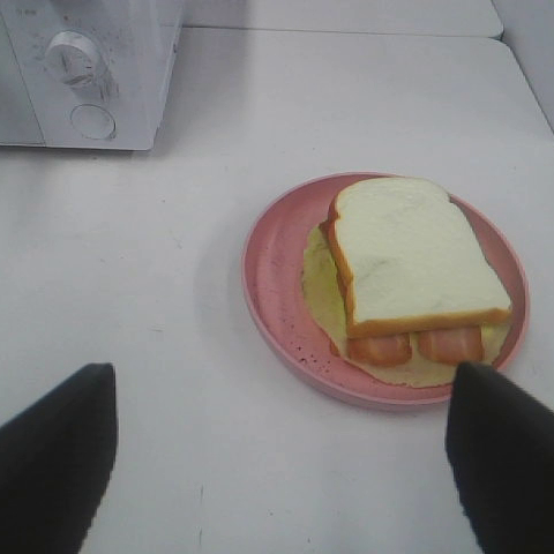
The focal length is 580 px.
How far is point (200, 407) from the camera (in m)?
0.377
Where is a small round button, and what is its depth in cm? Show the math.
Location: (91, 120)
Opposite edges: (70, 121), (114, 121)
Size in pixels = 114 - 70 = 44 px
Physical size: about 3.6 cm
Distance = focal length * physical size / size in pixels = 580 * 3.6 / 44 = 47.5 cm
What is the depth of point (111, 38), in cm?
43.1
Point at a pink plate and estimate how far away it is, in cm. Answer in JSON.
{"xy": [276, 242], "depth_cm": 45.5}
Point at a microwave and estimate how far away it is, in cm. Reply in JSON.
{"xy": [66, 74], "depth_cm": 43.6}
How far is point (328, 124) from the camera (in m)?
0.577
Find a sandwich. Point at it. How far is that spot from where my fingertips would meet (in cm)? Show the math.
Where the fingertips would meet: at (286, 406), depth: about 12.0 cm
Sandwich: at (404, 293), depth: about 37.9 cm
Ahead = object depth - fingertip depth = 37.9 - 12.0 = 25.9 cm
Right of the fingertips: about 7.8 cm
Down from the fingertips: about -0.7 cm
Distance = sqrt(ahead^2 + right^2 + down^2) = sqrt(25.9^2 + 7.8^2 + (-0.7)^2) = 27.1 cm
